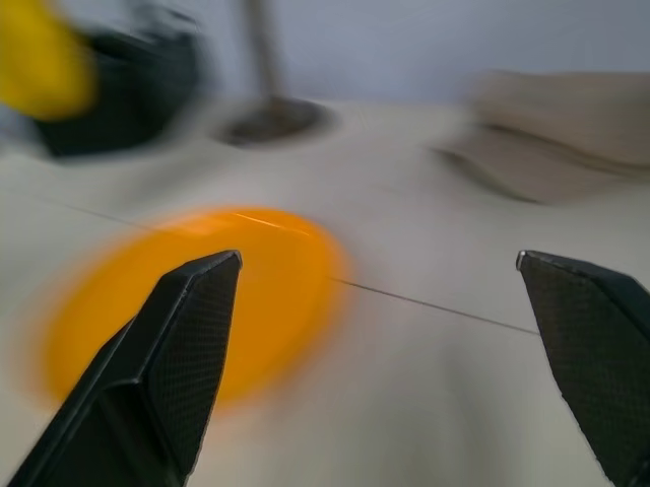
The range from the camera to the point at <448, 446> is 7.3 inches.
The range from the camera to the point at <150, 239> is 13.2 inches.
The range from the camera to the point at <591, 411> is 2.9 inches.
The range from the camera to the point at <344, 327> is 10.0 inches.
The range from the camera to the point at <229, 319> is 3.7 inches.
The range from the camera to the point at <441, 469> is 7.0 inches.
